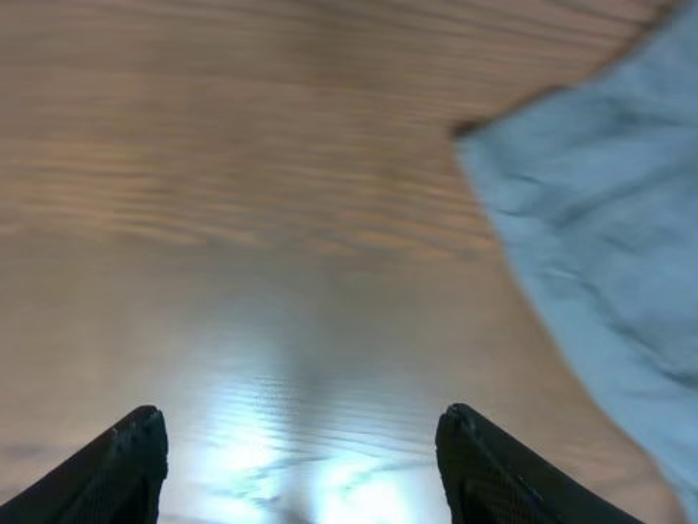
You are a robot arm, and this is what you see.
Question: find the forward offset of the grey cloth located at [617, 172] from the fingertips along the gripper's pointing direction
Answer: about 334 mm

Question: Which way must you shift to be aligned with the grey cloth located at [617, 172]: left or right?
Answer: right

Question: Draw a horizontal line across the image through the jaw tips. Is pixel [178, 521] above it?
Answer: no

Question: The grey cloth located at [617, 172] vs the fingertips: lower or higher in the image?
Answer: higher

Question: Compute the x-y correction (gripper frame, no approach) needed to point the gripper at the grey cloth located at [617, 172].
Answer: right: 276 mm, down: 38 mm

